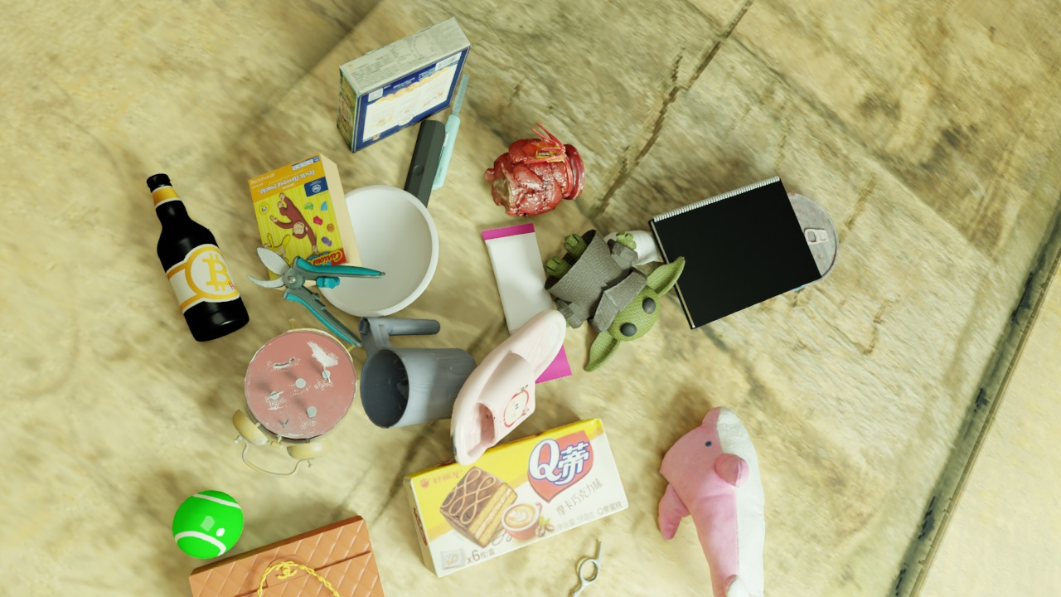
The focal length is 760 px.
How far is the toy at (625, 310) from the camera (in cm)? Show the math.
Edges: (544, 267), (684, 267)
Physical size ~ 16.8 cm
Size in pixels = 684 - 544 = 140 px
Depth = focal length * physical size / size in pixels = 760 * 16.8 / 140 = 91.2 cm
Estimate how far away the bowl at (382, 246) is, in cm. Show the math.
Edges: (377, 185), (377, 317)
Physical size ~ 14.9 cm
Size in pixels = 317 - 185 = 132 px
Depth = focal length * physical size / size in pixels = 760 * 14.9 / 132 = 85.8 cm
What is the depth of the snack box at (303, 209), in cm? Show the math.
Edges: (317, 154), (344, 265)
Physical size ~ 12.5 cm
Size in pixels = sqrt((344 - 317)**2 + (265 - 154)**2) = 114 px
Depth = focal length * physical size / size in pixels = 760 * 12.5 / 114 = 83.3 cm
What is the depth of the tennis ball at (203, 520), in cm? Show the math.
Edges: (172, 524), (243, 524)
Physical size ~ 7.1 cm
Size in pixels = 243 - 172 = 71 px
Depth = focal length * physical size / size in pixels = 760 * 7.1 / 71 = 76.0 cm
